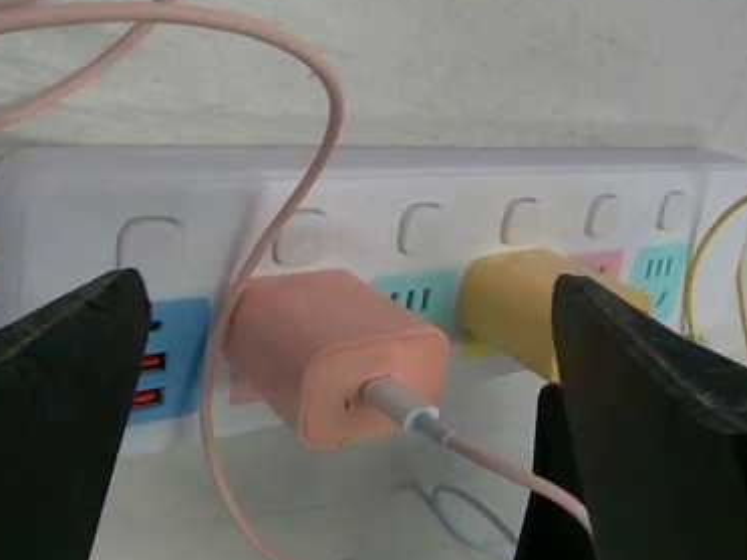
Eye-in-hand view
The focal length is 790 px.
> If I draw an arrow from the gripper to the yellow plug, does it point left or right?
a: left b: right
b: right
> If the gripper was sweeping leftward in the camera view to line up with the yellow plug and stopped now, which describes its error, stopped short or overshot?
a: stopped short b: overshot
b: overshot
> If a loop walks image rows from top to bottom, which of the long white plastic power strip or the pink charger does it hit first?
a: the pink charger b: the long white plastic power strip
b: the long white plastic power strip
